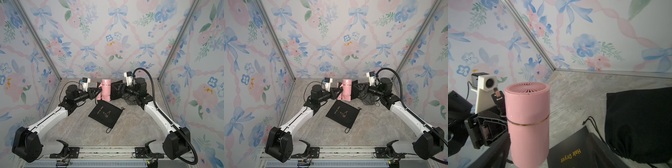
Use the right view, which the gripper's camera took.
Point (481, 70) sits 57.3 cm from the camera.
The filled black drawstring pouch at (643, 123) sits 27.6 cm from the camera.
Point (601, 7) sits 34.4 cm from the camera.
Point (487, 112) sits 18.3 cm from the camera.
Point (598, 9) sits 35.4 cm from the camera.
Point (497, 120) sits 18.1 cm from the camera.
